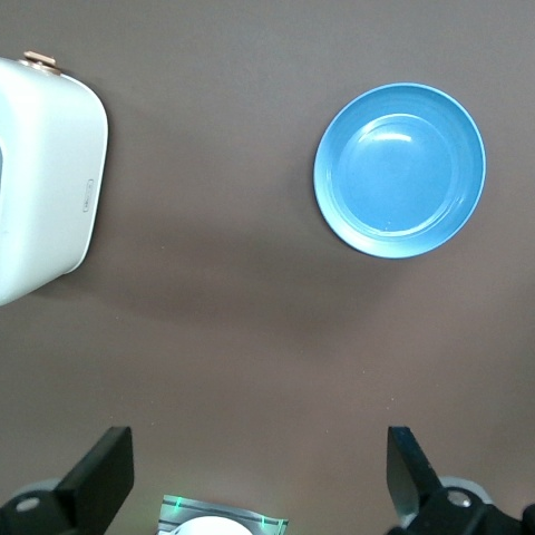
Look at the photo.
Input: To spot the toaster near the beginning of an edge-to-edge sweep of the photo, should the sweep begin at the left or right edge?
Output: Left
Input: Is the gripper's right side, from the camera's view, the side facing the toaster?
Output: No
